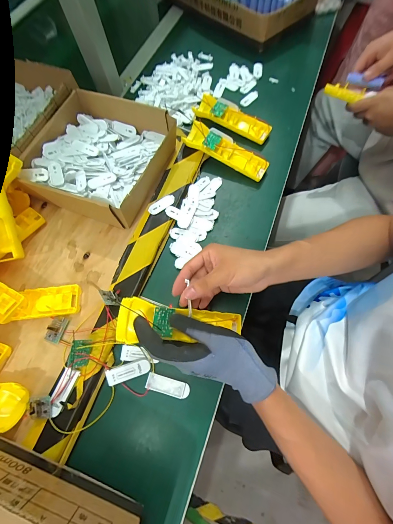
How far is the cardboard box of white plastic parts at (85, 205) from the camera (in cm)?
42.7
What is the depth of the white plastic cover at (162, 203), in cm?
42.0
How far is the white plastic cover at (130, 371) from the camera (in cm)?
32.9
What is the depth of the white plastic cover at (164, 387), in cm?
32.7
